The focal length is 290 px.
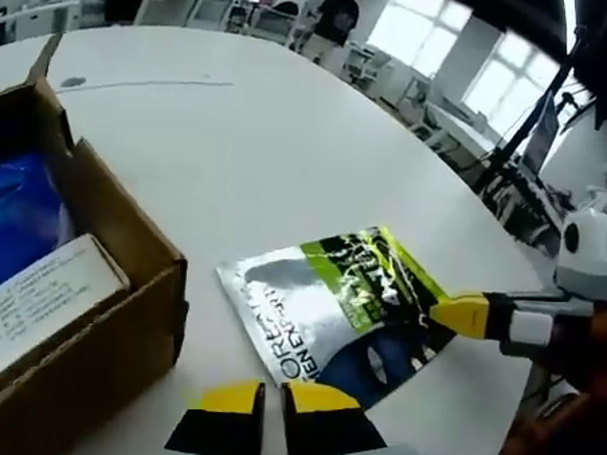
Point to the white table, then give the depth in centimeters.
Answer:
(279, 140), 31.2 centimeters

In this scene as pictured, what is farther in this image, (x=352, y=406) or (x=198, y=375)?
(x=198, y=375)

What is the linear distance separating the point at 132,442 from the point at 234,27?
3467 mm

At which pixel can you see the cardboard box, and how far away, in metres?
(91, 340), 0.043 metres

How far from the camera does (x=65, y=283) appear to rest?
0.062 m

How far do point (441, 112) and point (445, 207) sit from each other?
1.832m

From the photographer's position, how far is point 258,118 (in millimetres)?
333

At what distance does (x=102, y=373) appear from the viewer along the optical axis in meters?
0.056

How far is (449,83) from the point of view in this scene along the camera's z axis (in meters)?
3.950

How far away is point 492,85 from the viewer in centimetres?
344.9

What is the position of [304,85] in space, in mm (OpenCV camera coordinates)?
(7, -296, 539)

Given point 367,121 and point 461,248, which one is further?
point 367,121

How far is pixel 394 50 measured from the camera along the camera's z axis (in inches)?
175.19

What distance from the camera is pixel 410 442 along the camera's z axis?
0.424 feet

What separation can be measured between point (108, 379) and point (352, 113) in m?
0.555

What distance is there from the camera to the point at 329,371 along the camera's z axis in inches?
5.66

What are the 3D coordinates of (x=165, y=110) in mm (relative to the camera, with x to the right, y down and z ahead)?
(-150, -135, 273)

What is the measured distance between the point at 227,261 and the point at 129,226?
0.353 feet

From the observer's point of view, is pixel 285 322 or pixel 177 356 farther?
pixel 285 322
